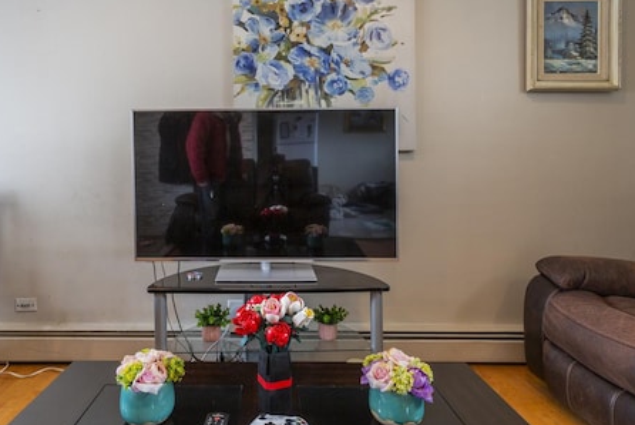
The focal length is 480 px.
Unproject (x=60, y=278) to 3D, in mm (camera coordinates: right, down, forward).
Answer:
(-1341, 346, 2366)

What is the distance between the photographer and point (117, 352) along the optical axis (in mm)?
2390

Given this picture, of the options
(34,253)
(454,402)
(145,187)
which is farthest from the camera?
(34,253)

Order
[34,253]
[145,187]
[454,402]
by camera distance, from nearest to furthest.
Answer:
[454,402], [145,187], [34,253]

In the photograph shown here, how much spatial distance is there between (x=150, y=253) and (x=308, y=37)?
130cm

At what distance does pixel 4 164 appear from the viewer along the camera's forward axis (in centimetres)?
230

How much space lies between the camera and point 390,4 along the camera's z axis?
242cm

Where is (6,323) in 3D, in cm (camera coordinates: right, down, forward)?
(-162, 57, 233)

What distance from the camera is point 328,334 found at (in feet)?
6.63

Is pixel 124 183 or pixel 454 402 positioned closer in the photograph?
pixel 454 402

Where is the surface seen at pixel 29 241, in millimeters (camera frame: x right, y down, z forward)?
(-1499, 153, 2335)

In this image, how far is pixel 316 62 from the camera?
2.38 m

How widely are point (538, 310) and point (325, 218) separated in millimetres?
998

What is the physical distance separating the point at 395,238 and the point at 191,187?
2.99ft

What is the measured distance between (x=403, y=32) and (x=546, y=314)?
146 cm

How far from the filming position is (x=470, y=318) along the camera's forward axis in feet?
8.48

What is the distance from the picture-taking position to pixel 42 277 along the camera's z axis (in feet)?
7.71

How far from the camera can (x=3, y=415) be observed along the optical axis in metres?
1.83

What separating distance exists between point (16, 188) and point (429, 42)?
88.8 inches

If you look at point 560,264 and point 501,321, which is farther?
point 501,321

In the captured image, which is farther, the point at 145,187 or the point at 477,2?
the point at 477,2

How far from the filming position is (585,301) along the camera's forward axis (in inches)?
78.2

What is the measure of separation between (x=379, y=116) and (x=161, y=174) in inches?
38.1
